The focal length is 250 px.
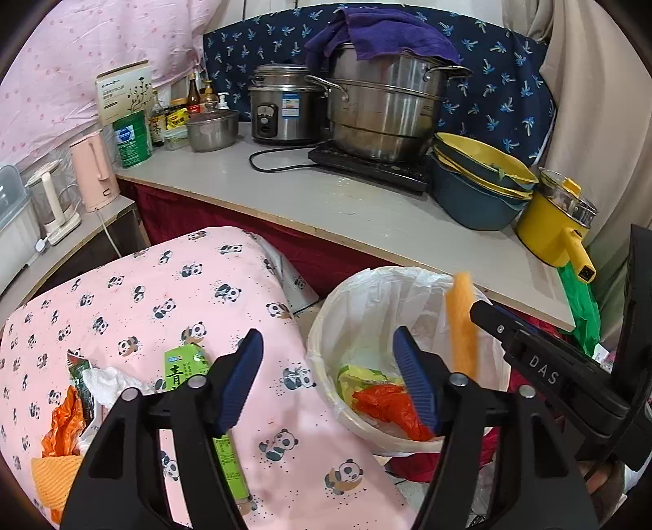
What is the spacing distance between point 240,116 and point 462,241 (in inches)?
42.96

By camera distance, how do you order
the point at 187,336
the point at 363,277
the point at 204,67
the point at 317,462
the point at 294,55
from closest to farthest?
1. the point at 317,462
2. the point at 187,336
3. the point at 363,277
4. the point at 294,55
5. the point at 204,67

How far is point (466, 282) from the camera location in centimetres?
21.1

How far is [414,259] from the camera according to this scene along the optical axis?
34.7 cm

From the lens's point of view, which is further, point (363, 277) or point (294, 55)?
point (294, 55)

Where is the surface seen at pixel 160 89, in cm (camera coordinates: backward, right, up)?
(-73.0, -74.7, 78.6)

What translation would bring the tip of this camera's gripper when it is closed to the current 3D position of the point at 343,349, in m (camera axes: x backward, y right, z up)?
(-0.273, 0.028, -0.107)

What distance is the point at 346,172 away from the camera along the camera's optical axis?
556 millimetres

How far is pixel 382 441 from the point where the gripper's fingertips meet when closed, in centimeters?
14.4

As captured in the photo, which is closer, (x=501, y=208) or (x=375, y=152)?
(x=501, y=208)

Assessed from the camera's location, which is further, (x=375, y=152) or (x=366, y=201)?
(x=375, y=152)

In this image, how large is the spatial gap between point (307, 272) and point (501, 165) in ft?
1.721

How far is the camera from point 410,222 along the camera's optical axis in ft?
1.389

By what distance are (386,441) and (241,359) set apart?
6.91 inches

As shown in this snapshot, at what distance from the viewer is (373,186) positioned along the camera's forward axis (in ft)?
1.683

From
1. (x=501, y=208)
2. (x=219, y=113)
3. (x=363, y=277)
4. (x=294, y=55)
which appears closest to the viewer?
(x=363, y=277)

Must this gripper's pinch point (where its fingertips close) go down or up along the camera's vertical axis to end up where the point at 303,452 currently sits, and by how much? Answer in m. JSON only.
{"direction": "down", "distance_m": 0.135}

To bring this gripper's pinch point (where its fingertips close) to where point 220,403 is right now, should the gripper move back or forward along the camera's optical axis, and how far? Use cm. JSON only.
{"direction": "back", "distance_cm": 6.5}

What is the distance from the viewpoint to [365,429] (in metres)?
0.189

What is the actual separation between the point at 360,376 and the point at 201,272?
31.6 centimetres

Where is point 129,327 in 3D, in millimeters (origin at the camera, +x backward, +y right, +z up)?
(-254, -267, -86)

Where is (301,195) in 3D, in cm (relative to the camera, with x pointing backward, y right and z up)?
(-46.1, -4.8, 13.1)

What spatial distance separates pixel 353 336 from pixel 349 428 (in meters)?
0.213

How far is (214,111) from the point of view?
24.61 inches

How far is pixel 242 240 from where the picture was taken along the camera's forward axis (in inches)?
15.62

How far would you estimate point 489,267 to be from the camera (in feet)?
1.149

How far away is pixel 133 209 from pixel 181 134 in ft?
1.046
